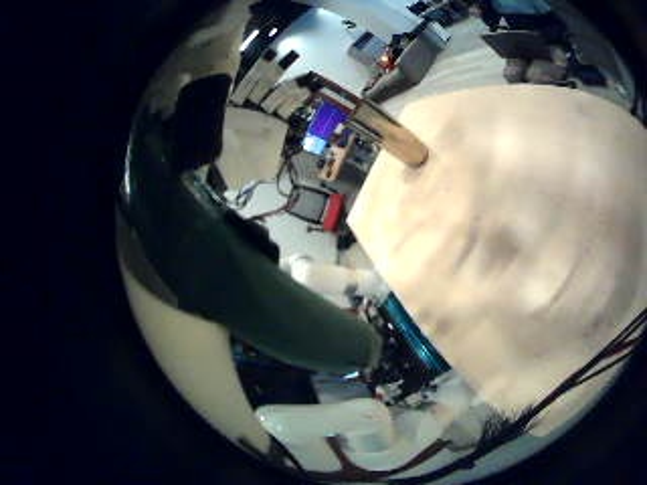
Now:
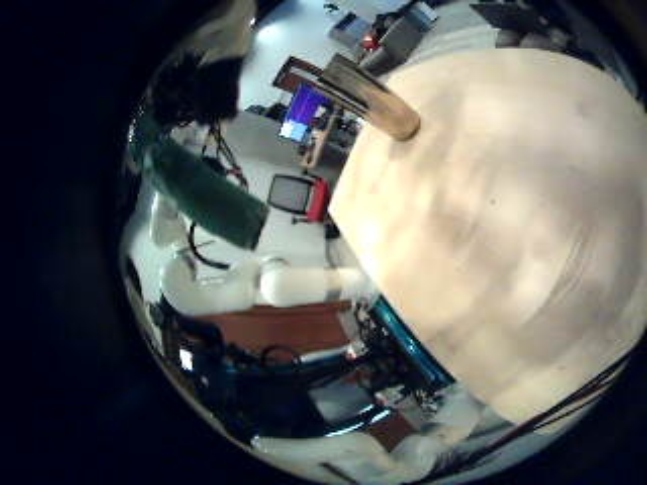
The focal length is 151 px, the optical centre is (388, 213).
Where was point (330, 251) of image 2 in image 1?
[341, 260]
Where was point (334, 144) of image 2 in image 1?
[351, 160]
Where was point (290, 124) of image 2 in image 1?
[311, 139]
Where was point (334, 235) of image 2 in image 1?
[345, 245]
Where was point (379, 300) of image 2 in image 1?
[388, 298]
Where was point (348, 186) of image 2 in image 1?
[366, 203]
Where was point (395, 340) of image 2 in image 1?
[399, 336]
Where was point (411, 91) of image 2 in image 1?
[422, 124]
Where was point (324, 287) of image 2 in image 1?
[345, 284]
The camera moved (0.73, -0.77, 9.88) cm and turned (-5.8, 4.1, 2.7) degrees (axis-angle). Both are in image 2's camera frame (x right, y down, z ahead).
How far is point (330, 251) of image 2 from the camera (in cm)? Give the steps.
Same point in image 1: (341, 260)
Lens distortion: small
With the camera's turn undone = (341, 260) rotated by (5.8, -4.1, -2.7) degrees = (332, 247)
Shift in y = 247 - 251 = -4 px, too small to triangulate
Depth ~ 215.2 cm
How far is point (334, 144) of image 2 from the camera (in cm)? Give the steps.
Same point in image 1: (351, 160)
Lens distortion: small
With the camera's turn undone = (351, 160) rotated by (5.8, -4.1, -2.7) degrees = (334, 143)
Shift in y = 143 - 144 = -1 px, too small to triangulate
Depth ~ 217.6 cm
